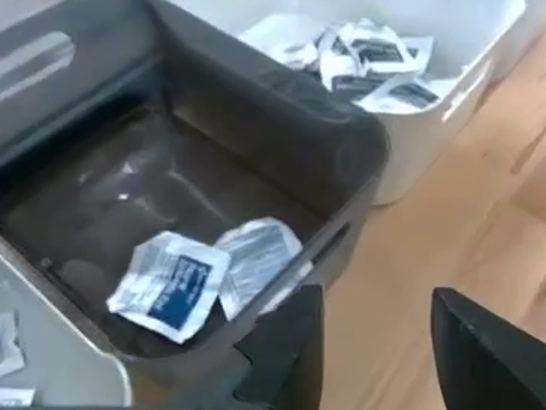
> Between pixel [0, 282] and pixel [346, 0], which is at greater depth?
pixel [346, 0]
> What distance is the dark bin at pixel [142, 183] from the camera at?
~30.4 centimetres
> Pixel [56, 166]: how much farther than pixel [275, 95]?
~5.9 centimetres
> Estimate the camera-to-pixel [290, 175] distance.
~28.6 centimetres
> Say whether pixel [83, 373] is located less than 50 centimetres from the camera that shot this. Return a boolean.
true
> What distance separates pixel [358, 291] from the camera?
~25.4 centimetres
